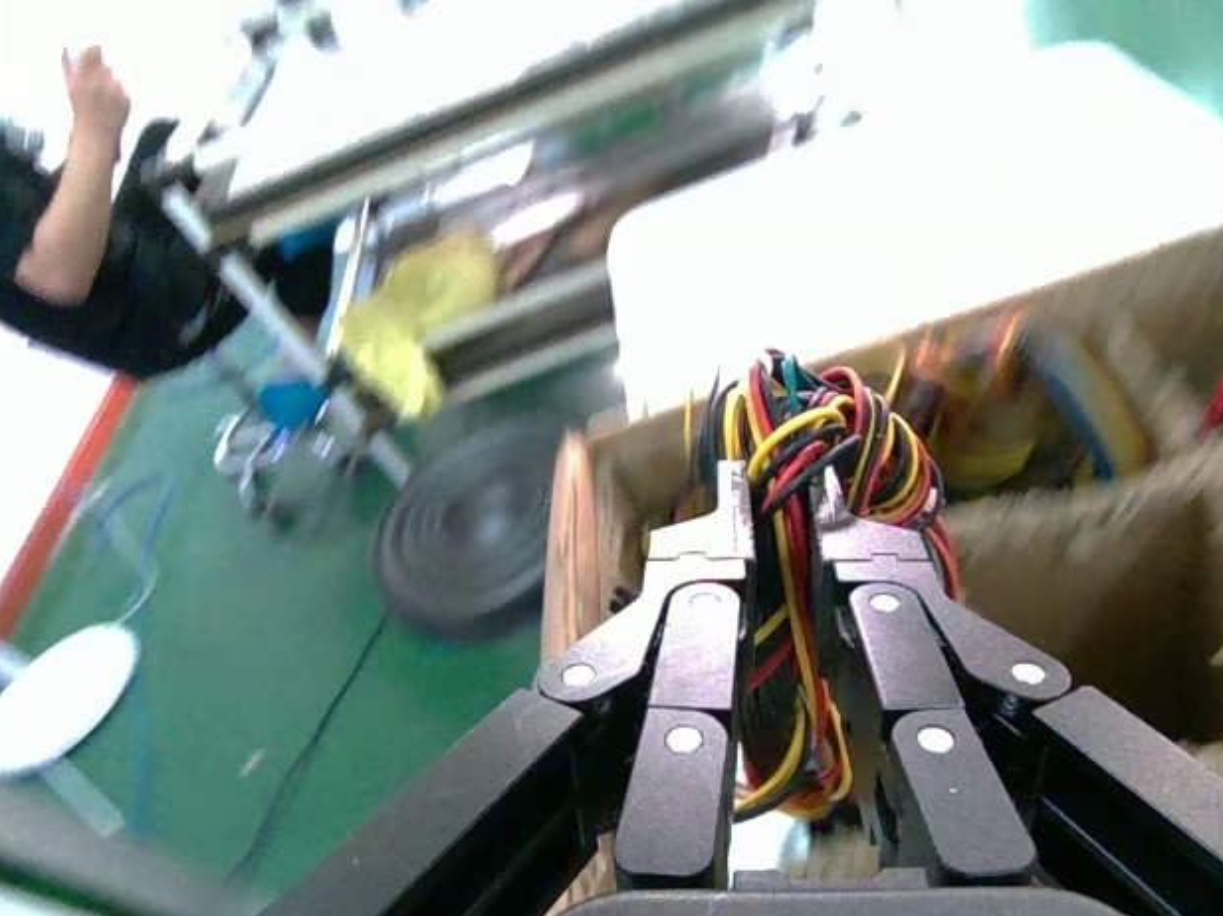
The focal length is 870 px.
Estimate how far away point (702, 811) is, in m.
0.08
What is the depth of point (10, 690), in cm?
241.6
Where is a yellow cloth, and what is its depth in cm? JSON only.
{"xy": [441, 286], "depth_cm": 159.4}
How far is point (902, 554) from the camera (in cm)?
13.0
